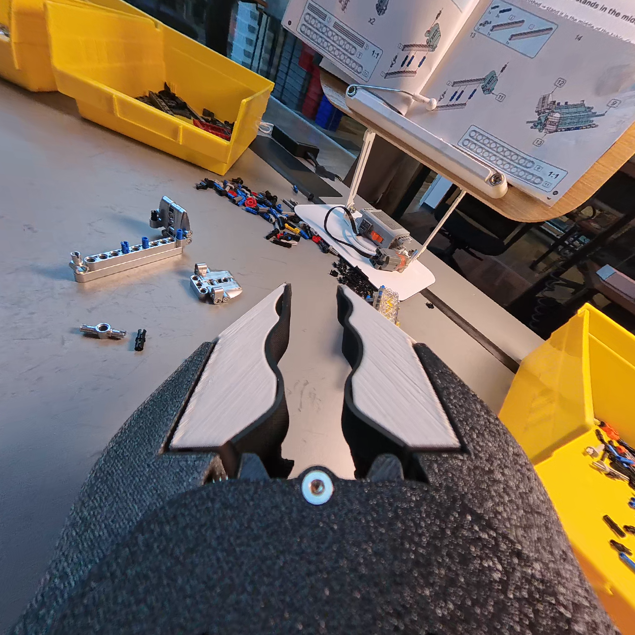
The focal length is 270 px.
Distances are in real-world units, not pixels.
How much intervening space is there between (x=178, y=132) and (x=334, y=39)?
215 mm

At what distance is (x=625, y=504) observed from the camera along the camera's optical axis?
0.840 feet

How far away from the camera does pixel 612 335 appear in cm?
31.6

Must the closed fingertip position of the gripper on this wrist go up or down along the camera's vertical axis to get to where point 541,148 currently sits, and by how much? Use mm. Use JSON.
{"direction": "up", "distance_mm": 148}

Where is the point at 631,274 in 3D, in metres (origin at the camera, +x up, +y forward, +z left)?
(0.419, 2.588, -3.048)

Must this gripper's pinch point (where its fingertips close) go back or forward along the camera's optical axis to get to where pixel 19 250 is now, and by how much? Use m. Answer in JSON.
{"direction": "forward", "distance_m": 0.041}

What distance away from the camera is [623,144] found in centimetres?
23.7

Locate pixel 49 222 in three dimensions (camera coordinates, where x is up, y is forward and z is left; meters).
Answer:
(0.078, 0.220, 0.221)

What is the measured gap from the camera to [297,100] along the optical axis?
15.283 feet

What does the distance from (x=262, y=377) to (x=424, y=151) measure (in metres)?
0.325

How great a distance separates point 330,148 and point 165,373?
14.278 feet

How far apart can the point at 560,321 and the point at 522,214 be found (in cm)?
173.1

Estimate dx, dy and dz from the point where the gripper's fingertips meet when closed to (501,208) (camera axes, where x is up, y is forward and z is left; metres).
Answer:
(0.102, 0.132, -0.196)

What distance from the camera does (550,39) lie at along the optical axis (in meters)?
0.246

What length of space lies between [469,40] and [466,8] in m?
0.025

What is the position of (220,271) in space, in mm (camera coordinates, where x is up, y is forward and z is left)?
(43, 251, 91)

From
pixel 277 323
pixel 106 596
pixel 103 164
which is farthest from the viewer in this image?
pixel 103 164

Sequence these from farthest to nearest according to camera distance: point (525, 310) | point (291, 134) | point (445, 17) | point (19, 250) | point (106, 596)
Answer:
1. point (525, 310)
2. point (291, 134)
3. point (445, 17)
4. point (19, 250)
5. point (106, 596)

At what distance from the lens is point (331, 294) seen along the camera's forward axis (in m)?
0.309

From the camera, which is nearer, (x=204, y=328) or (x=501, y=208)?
(x=204, y=328)

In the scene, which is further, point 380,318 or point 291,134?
point 291,134

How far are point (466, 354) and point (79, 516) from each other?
36.8cm

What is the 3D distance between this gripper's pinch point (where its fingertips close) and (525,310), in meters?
1.806

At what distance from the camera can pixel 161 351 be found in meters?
0.185

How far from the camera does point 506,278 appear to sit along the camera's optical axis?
2948mm

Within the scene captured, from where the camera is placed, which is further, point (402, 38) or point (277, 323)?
point (402, 38)

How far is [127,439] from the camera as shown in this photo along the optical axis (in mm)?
64
